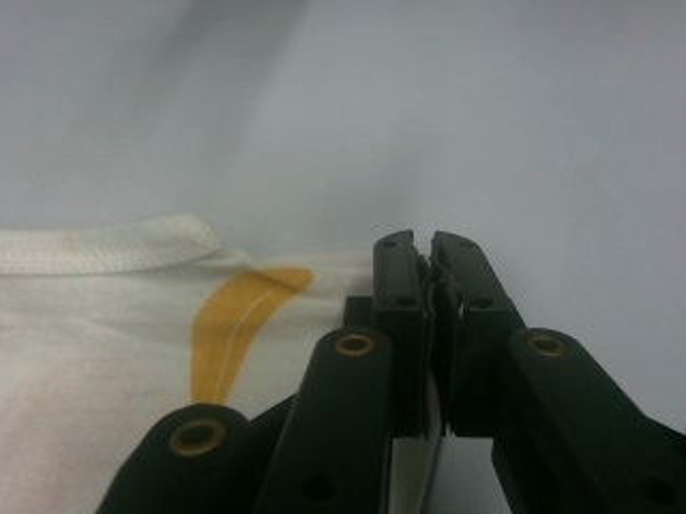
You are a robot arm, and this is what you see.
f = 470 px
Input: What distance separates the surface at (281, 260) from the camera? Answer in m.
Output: Approximately 0.102 m.
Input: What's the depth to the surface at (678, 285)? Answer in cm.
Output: Approximately 9.4 cm.
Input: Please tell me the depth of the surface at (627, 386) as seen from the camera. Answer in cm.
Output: Approximately 8.8 cm.
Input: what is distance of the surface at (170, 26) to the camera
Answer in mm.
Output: Approximately 155 mm.
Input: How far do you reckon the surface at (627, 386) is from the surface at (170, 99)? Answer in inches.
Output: Approximately 5.3 in.
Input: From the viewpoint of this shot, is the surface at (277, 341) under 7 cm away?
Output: No.
